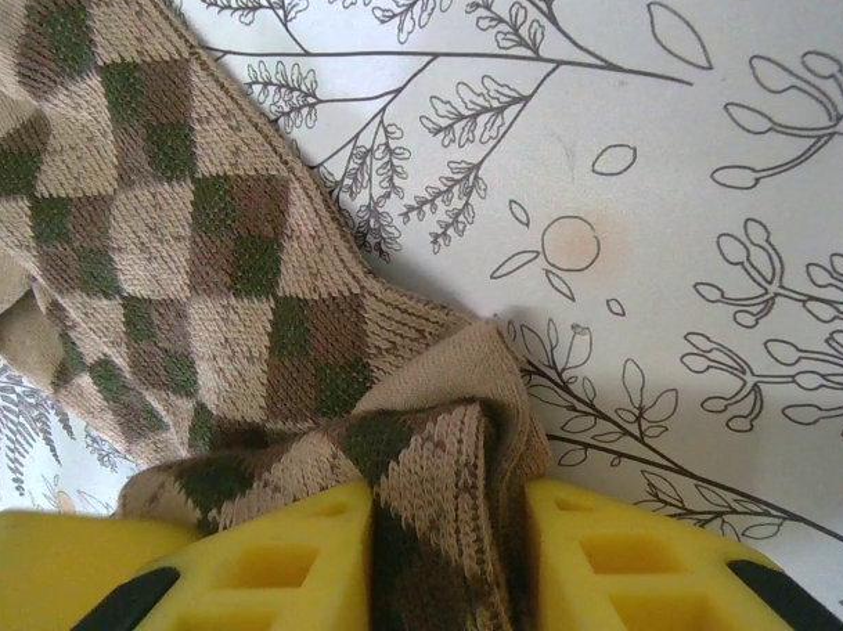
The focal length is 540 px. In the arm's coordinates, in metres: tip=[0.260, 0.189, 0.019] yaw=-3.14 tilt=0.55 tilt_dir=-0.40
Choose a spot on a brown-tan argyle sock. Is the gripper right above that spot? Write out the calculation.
Brown-tan argyle sock: at (238, 350)
Going straight down, the gripper lands at: (451, 504)
Gap right in the image ≈ -0.052 m
Gap up in the image ≈ 0.019 m
Image right, in the arm's axes = (cos(yaw), sin(yaw)) = (cos(-3.14), sin(-3.14)) = (-1.000, -0.002)
Image up, in the arm's axes = (-sin(yaw), cos(yaw)) = (0.002, -1.000)
Move = gap right × image right + gap up × image up = -0.052 × (-1.000, -0.002) + 0.019 × (0.002, -1.000) = (0.052, -0.019) m
Goal = tip + move = (0.260, 0.189) + (0.052, -0.019) = (0.312, 0.170) m
Length of the move = √(0.052² + (-0.019)²) = 0.055 m
Lined up (within 0.02 m)? 0.055 ≥ 0.02, so no
